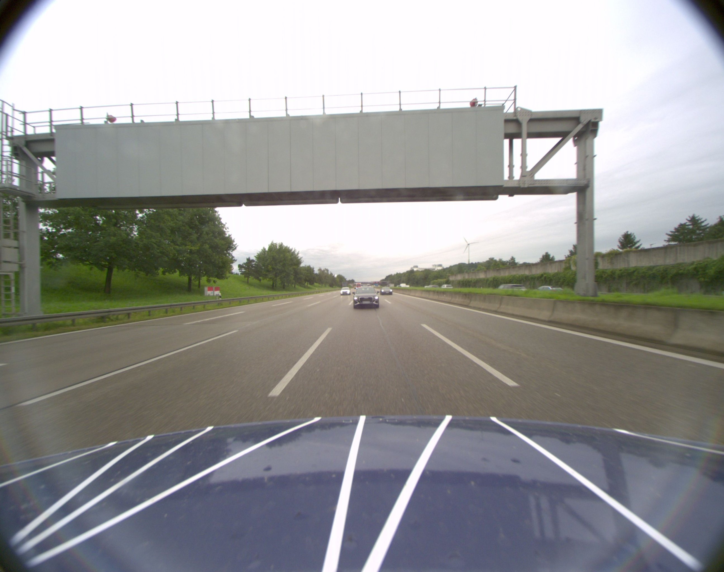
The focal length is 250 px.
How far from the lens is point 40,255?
11.5 m

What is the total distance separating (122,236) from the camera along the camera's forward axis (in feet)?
68.0

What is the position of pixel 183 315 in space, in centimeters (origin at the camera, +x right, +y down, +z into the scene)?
(-1208, 179, 1708)

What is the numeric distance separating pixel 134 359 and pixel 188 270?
2984 centimetres

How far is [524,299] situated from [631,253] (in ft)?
124

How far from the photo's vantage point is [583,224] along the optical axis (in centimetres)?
985

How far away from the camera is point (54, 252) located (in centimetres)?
2211

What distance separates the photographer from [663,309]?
233 inches

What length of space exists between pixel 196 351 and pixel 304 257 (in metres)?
73.0

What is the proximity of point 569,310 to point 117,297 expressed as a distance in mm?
33988

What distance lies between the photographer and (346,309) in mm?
17995

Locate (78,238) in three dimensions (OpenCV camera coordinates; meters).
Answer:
(-22.42, -3.96, 20.01)

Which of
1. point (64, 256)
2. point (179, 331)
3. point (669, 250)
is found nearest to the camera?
point (179, 331)

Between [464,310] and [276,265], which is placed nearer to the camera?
[464,310]

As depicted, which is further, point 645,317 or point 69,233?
point 69,233

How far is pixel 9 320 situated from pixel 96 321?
2.61 metres

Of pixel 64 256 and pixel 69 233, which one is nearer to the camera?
pixel 69 233

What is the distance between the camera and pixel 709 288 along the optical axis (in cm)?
2630

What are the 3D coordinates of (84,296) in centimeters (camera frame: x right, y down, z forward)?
(-2427, 67, 2215)

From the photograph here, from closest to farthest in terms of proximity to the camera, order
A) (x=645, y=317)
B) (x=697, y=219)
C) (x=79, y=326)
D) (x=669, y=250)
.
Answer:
(x=645, y=317) → (x=79, y=326) → (x=669, y=250) → (x=697, y=219)

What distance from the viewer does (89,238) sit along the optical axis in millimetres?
21974

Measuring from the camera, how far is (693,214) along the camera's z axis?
4216cm

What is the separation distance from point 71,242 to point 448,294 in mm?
29648
